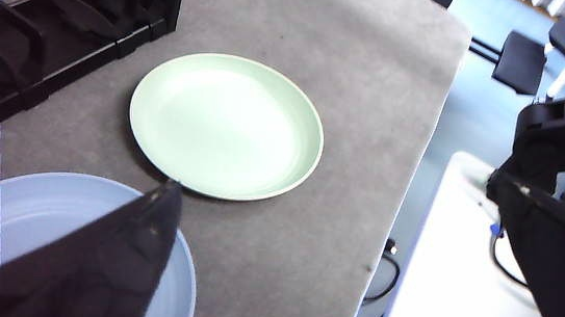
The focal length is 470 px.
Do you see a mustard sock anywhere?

no

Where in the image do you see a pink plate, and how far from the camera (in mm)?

pink plate not found

Give a pixel on the green plate, and its distance along the optical axis in mm.

(226, 125), 516 millimeters

Give a pixel on a blue plate, and its distance along the optical axis in mm.

(62, 212), 381 millimeters

